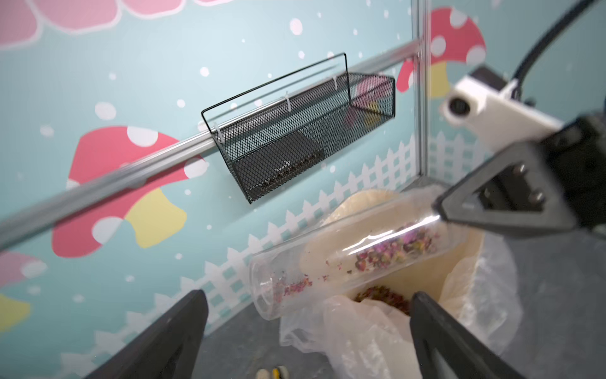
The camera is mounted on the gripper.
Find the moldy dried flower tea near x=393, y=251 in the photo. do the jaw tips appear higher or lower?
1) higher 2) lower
2)
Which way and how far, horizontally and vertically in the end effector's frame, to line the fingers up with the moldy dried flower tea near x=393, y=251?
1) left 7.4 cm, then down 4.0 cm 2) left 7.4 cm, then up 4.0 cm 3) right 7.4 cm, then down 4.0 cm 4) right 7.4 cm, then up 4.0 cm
3)
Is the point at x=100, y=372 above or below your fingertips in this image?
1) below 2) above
1)
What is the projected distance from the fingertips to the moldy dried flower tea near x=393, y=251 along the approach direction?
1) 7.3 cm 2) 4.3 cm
1)
